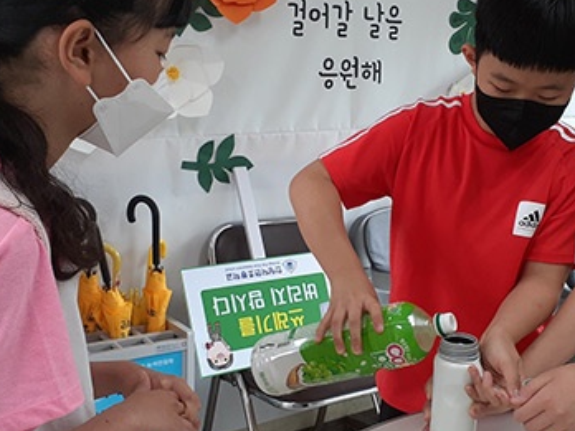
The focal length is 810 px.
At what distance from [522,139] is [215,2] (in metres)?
1.40

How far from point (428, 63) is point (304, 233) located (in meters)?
1.85

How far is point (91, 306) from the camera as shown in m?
2.34

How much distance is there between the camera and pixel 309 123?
2.86m

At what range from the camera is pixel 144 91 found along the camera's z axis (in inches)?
42.3

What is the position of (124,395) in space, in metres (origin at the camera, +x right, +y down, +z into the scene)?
(-0.22, 0.25, 1.14)

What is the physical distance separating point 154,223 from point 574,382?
1.58 metres

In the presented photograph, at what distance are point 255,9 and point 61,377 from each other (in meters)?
1.93

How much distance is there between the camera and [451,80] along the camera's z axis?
3.16 meters

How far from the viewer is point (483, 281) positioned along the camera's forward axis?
4.57 feet

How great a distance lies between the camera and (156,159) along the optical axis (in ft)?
8.50

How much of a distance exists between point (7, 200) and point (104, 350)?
1434 millimetres

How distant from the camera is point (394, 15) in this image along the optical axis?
296 centimetres

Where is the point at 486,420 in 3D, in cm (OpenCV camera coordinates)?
(32, 33, 129)

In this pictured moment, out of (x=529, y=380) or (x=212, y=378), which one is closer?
(x=529, y=380)

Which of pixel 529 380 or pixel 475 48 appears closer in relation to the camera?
pixel 529 380

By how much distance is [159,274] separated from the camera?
2.43 metres

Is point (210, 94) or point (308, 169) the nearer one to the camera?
point (308, 169)

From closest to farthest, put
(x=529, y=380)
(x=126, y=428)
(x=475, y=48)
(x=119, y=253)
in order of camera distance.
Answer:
(x=126, y=428), (x=529, y=380), (x=475, y=48), (x=119, y=253)

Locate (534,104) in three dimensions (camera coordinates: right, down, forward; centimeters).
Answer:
(40, -18, 130)

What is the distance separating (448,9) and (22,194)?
250 cm

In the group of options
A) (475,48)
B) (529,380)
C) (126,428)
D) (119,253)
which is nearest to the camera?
(126,428)

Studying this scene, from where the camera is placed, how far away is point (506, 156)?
4.58 ft
